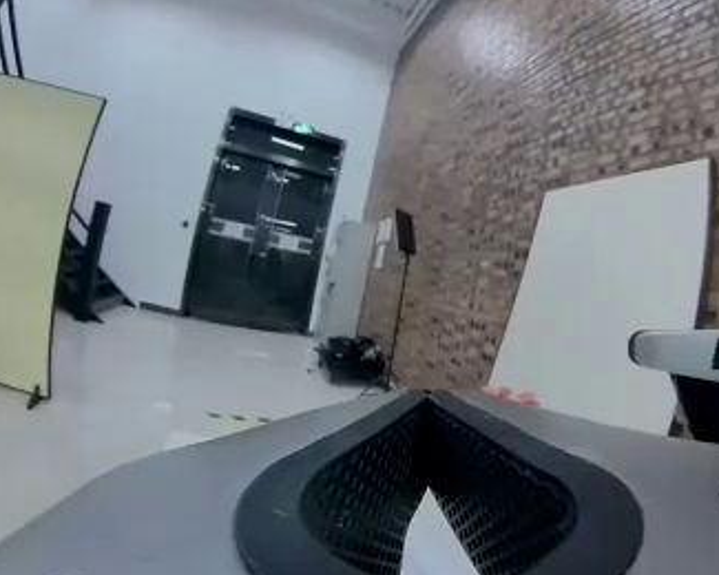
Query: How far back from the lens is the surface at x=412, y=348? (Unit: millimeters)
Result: ~3067 millimeters
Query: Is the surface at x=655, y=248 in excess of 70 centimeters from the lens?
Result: yes
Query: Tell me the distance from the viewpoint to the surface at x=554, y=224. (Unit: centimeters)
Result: ~149.7 centimeters
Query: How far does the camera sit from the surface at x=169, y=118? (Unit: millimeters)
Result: ~4500 millimeters
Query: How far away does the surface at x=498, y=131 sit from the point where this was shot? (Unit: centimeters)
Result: ~217.5 centimeters
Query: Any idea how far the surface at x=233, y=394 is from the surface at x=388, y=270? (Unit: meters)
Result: ~2.134 meters
